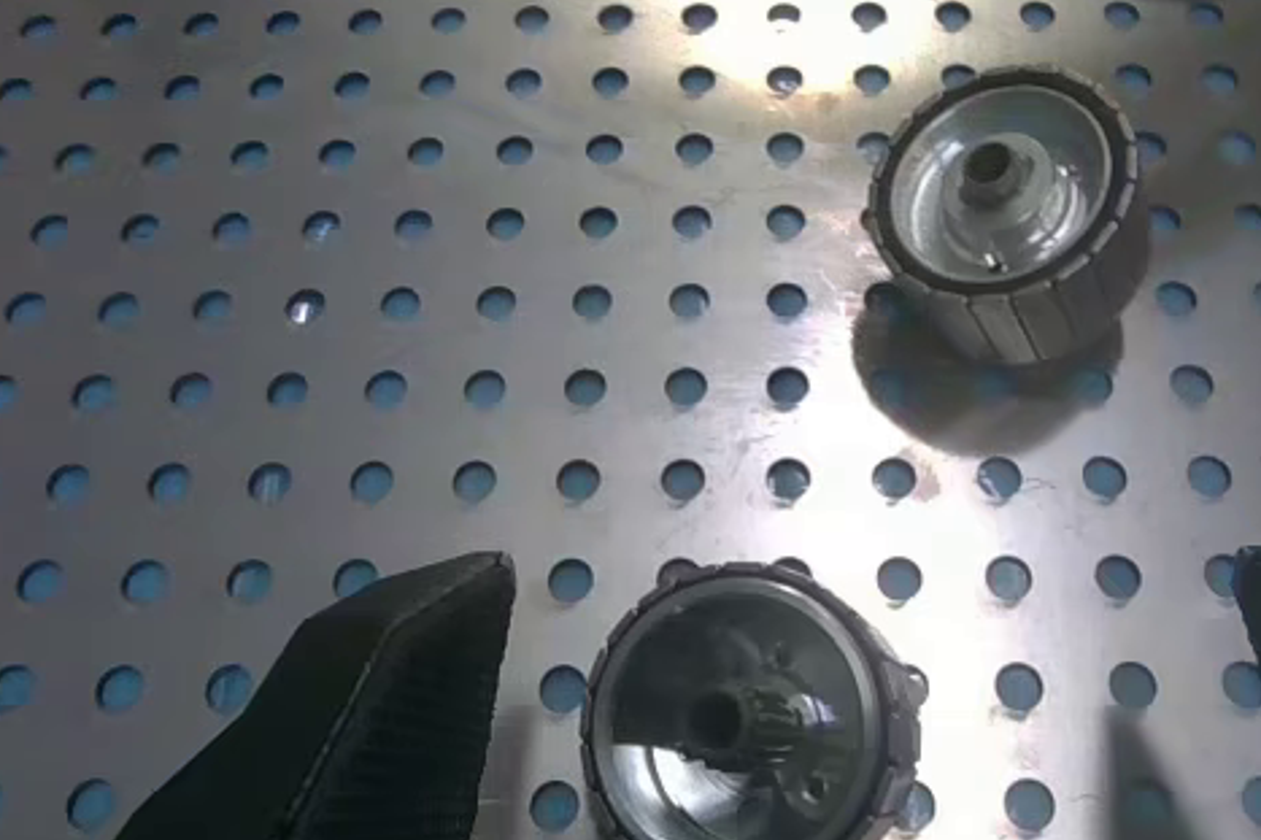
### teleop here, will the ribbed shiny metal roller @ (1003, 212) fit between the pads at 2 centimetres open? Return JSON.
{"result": false}

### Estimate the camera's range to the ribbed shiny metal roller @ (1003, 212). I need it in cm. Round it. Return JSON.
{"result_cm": 14}

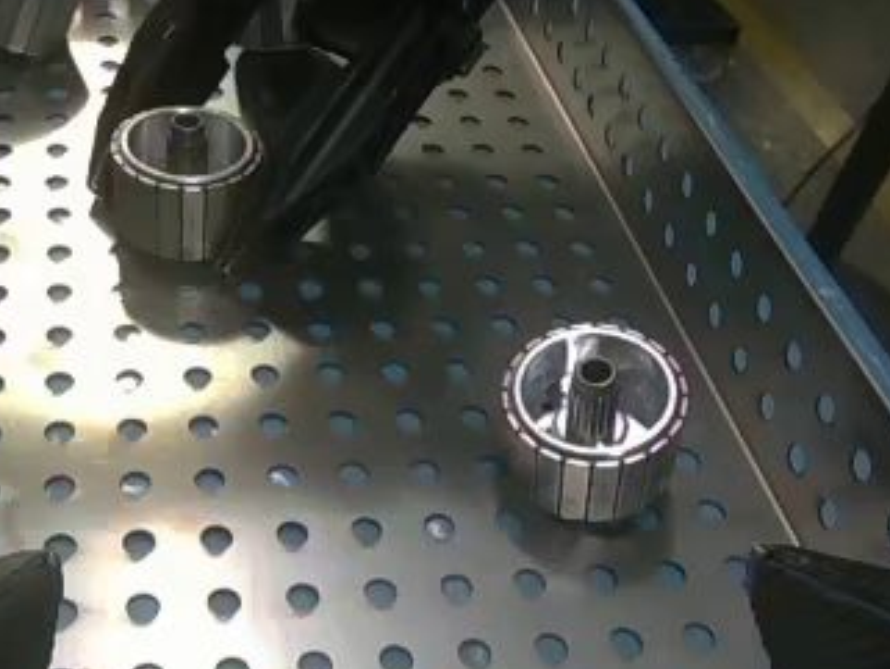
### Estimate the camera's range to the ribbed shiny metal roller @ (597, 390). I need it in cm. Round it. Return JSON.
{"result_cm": 21}

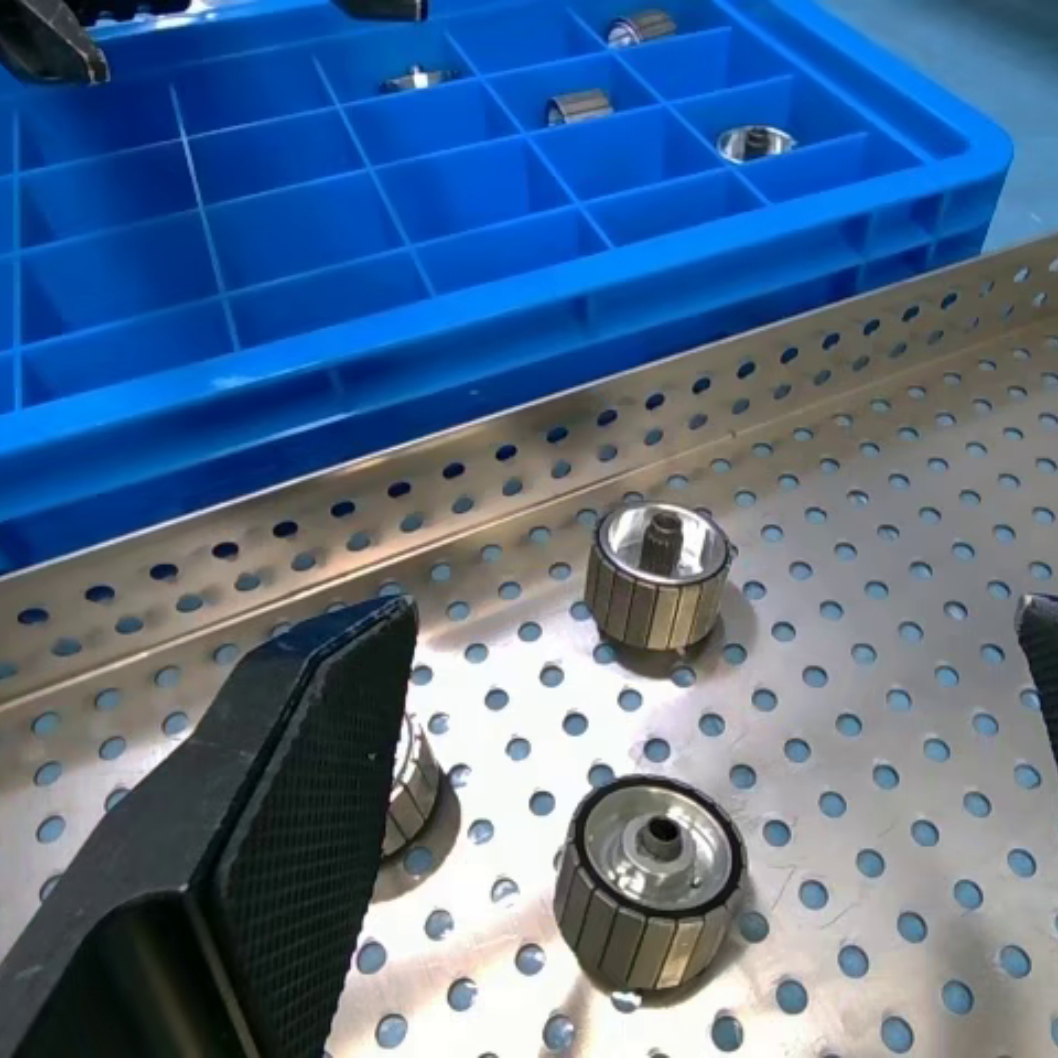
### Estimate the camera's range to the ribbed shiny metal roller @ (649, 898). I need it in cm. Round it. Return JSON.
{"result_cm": 16}

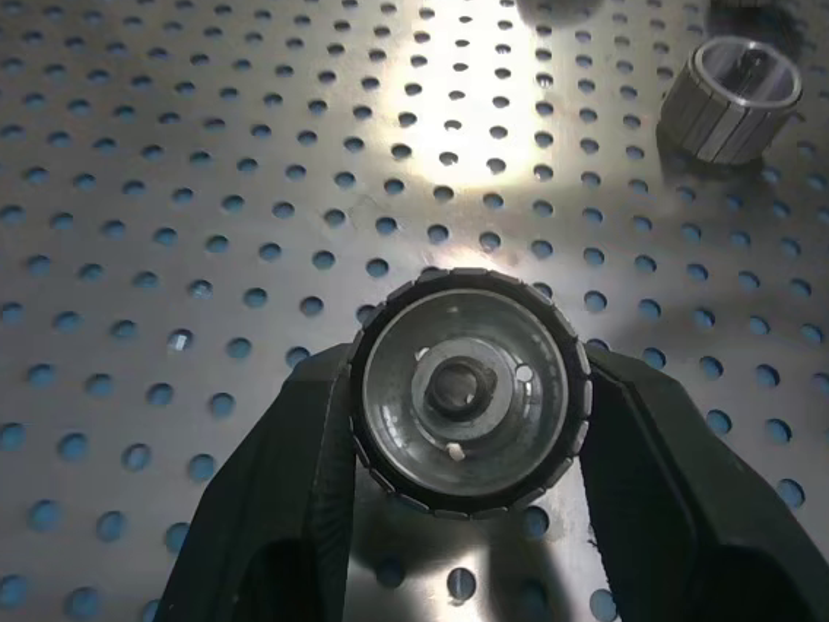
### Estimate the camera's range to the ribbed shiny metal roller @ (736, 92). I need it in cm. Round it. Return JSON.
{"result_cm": 19}

